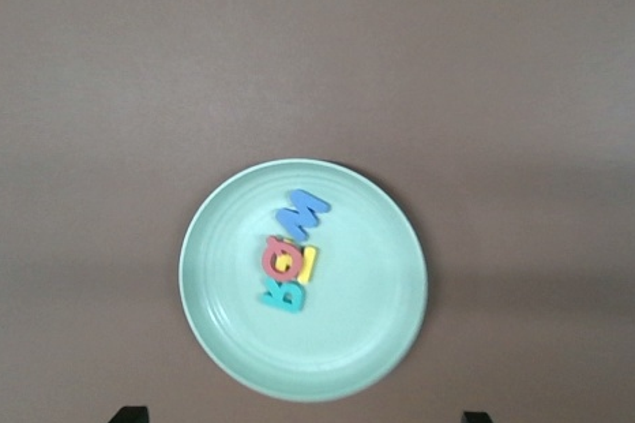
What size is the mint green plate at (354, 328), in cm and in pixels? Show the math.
Real size ≈ 19.9 cm
Edge pixels: (179, 279), (425, 279)
Apparent size = 425 - 179 = 246 px
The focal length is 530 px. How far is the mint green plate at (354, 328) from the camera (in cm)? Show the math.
Depth = focal length × real size / apparent size = 530 × 19.9 / 246 = 42.9 cm
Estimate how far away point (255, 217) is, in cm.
43.4
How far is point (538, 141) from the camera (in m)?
0.406
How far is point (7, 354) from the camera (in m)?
0.491
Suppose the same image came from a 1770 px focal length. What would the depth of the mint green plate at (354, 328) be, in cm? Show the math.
Depth = focal length × real size / apparent size = 1770 × 19.9 / 246 = 143.2 cm
